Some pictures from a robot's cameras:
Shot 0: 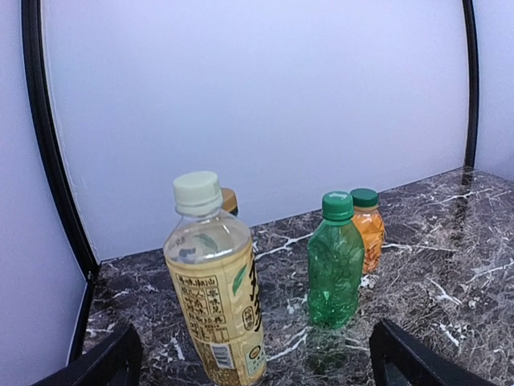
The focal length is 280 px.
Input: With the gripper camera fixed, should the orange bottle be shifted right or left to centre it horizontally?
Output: Left
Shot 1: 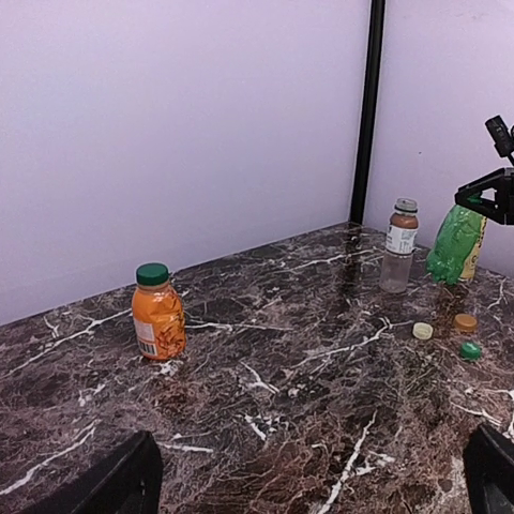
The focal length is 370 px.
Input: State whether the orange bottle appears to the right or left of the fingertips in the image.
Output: Left
